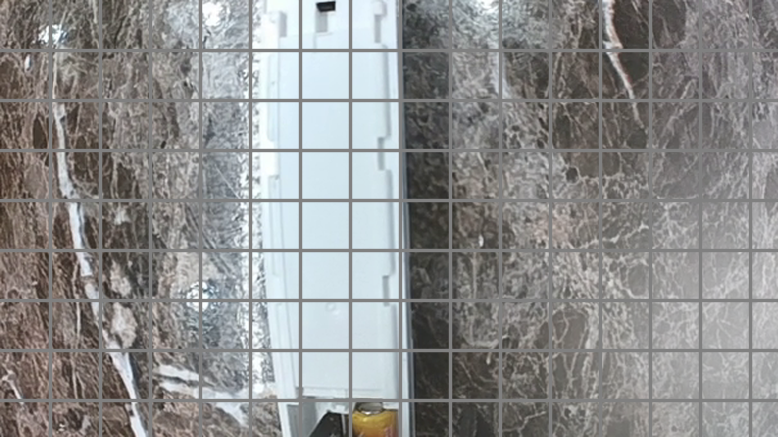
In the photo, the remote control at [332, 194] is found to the left of the gripper.
